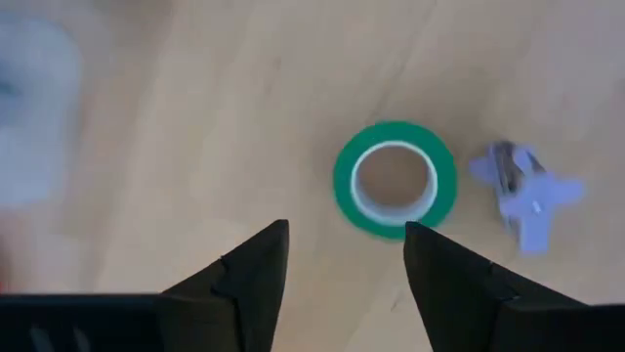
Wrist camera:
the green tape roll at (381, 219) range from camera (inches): 6.3
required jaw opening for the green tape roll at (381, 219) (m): 0.059
